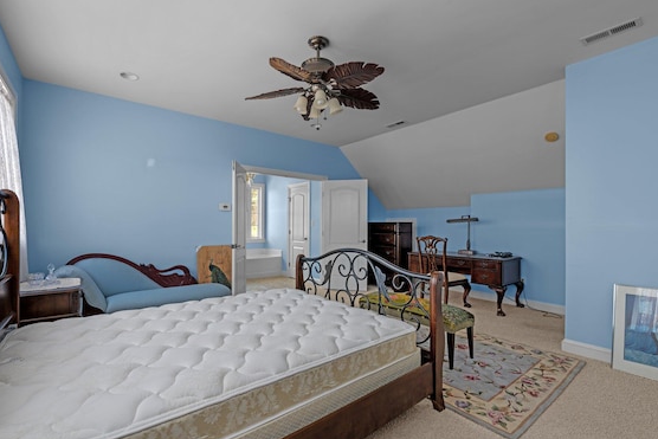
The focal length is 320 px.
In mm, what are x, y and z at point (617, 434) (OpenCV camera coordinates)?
(1671, 1253, 1885)

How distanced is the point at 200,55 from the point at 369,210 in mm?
4676

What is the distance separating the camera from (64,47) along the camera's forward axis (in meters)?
2.65

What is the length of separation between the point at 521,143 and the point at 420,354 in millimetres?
3450

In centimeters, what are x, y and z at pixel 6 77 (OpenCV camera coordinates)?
(-256, -113, 248)

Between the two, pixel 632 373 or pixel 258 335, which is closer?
pixel 258 335

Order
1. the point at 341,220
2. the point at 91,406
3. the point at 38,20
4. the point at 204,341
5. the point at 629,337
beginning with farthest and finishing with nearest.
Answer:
the point at 341,220 > the point at 629,337 > the point at 38,20 > the point at 204,341 > the point at 91,406

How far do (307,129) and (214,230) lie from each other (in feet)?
6.79

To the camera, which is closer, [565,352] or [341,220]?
[565,352]

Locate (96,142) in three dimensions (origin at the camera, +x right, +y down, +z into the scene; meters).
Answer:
(-2.68, -0.88, 3.61)

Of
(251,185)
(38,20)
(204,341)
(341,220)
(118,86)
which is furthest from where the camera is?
(251,185)

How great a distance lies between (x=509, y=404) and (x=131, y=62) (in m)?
4.15

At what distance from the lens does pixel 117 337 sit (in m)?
1.59

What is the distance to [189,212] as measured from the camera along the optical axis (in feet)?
13.9

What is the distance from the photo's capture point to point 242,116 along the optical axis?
4351 millimetres

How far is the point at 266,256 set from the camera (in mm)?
7475

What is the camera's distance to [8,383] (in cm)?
111

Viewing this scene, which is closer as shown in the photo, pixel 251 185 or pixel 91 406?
pixel 91 406

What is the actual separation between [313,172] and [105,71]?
3.28m

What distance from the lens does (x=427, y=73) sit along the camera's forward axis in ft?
10.4

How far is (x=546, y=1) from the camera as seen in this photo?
2.16 m

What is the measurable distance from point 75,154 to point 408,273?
12.4 ft

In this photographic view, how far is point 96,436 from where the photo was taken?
0.91 m
